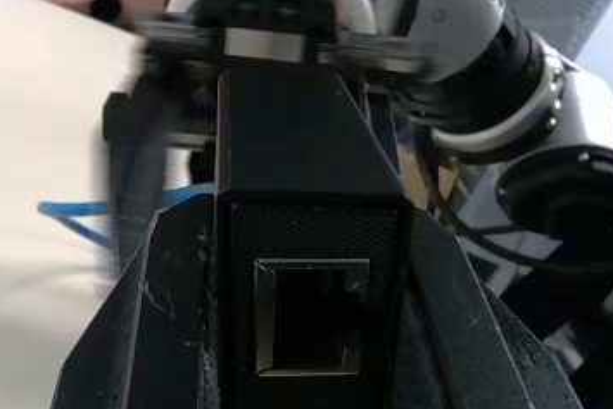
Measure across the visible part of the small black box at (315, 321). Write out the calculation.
Physical size ≈ 1.9 cm
Endpoints: (221, 319), (393, 324)
Size in the image = √((393 - 221)² + (324 - 319)²) = 172 px
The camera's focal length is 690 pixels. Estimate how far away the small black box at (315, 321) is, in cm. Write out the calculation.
Distance = focal length × physical size / size in the image = 690 × 1.9 / 172 = 7.6 cm
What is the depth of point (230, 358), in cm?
7.4
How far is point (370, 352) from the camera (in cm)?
7.5
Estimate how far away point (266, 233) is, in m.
0.072
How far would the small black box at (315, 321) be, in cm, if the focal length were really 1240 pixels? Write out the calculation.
Distance = focal length × physical size / size in the image = 1240 × 1.9 / 172 = 13.7 cm
